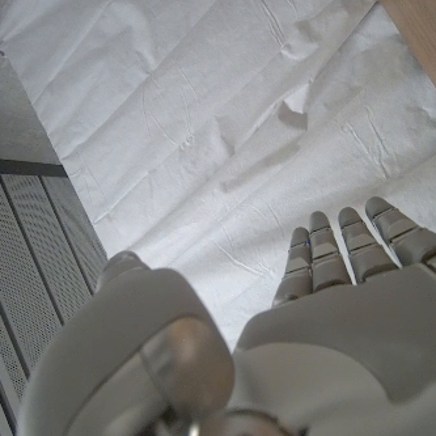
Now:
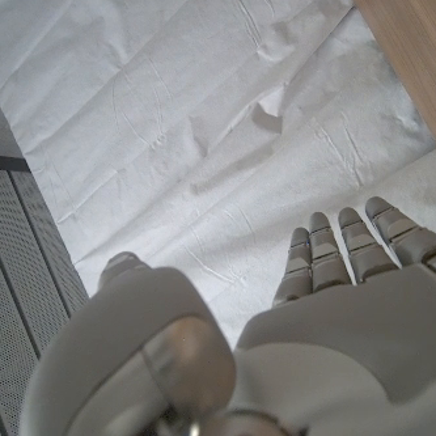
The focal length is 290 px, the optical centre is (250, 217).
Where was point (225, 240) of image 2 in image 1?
[254, 234]
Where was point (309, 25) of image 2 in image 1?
[332, 22]
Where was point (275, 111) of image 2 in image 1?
[300, 109]
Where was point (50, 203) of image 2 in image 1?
[86, 205]
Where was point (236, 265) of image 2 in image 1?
[265, 258]
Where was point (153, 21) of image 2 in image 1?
[180, 27]
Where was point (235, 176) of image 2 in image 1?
[262, 172]
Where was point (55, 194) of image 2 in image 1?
[91, 196]
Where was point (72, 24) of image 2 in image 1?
[103, 34]
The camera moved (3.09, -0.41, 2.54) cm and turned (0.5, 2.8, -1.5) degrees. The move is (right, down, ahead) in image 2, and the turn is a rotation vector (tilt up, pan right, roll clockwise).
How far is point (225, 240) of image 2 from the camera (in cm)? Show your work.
Same point in image 1: (254, 234)
Lens distortion: small
With the camera's turn undone = (254, 234) rotated by (-0.5, -2.8, 1.5) degrees = (239, 236)
Shift in x = 239 - 225 = 14 px
Pixels from centre = 239 - 250 = -11 px
Depth = (focal length * move right - pixels from centre * move ahead) / shift = (290 * 3.09 - (-11) * 2.54) / 14 = (896.1 - (-27.94)) / 14 = 924.04 / 14 = 66.0 cm
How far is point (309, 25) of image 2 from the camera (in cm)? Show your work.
Same point in image 1: (332, 22)
Lens distortion: small, but non-square pixels can throw off triangulation
Estimated depth ≈ 59.7 cm
